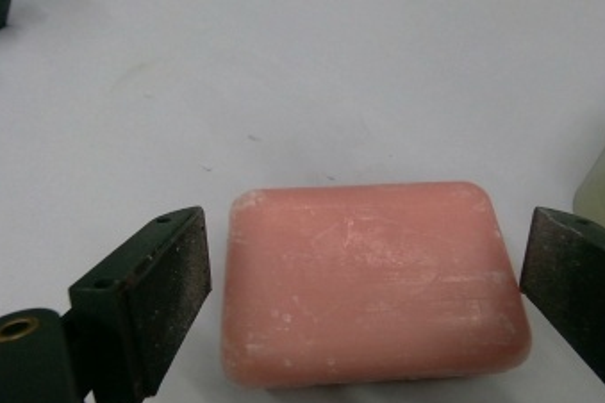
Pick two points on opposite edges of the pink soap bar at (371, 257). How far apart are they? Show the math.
Actual size ≈ 5.1 cm
Opposite edges: (369, 185), (377, 378)
Size in pixels = √((377 - 369)² + (378 - 185)²) = 193 px
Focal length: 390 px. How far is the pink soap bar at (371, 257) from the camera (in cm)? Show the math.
Distance = focal length × actual size / size in pixels = 390 × 5.1 / 193 = 10.3 cm
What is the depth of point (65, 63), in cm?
18.1
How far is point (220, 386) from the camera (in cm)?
11.3
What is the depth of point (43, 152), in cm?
15.5
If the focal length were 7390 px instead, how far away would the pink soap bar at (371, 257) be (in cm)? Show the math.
Distance = focal length × actual size / size in pixels = 7390 × 5.1 / 193 = 195.3 cm
